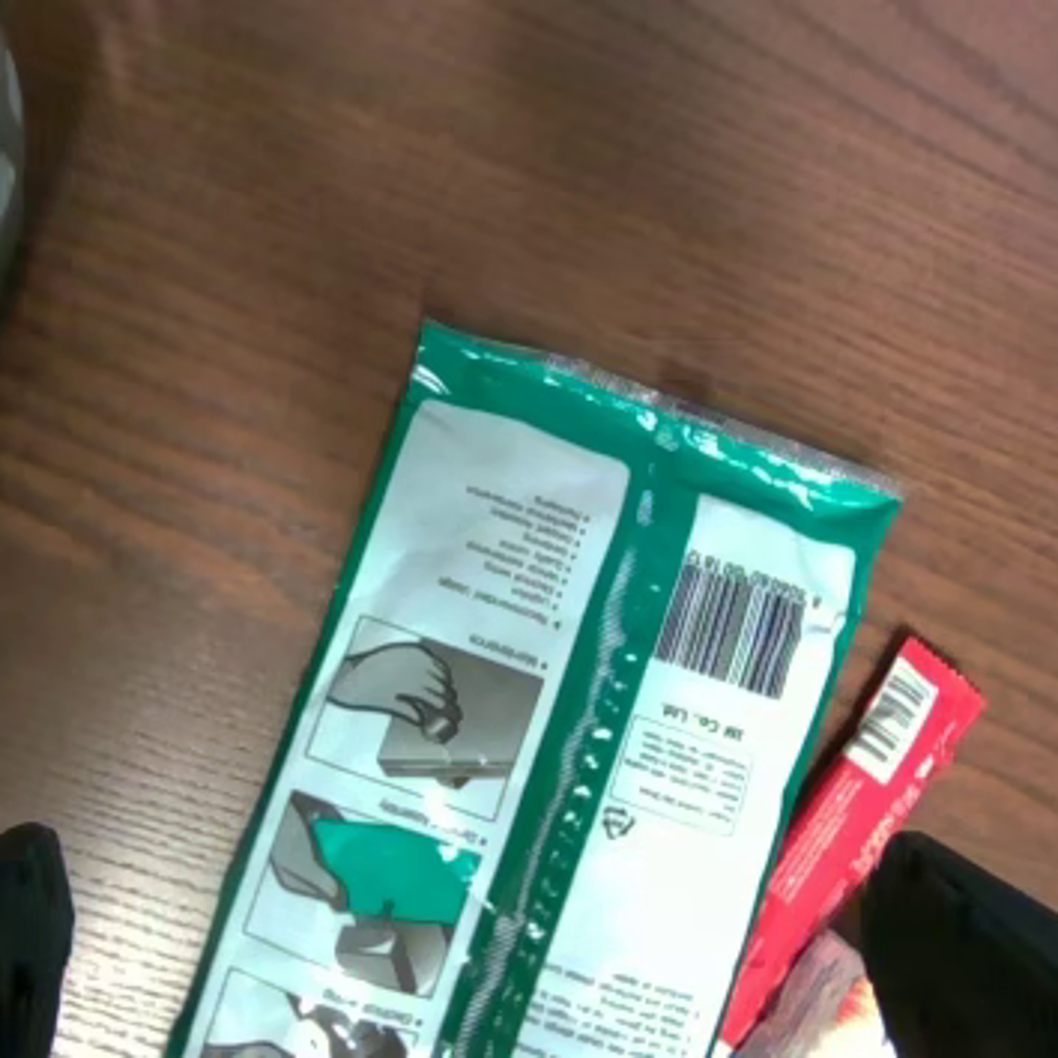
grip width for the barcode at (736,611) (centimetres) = 3.5
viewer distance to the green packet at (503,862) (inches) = 9.8
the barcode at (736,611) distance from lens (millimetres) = 259
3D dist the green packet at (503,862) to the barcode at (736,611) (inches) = 3.5
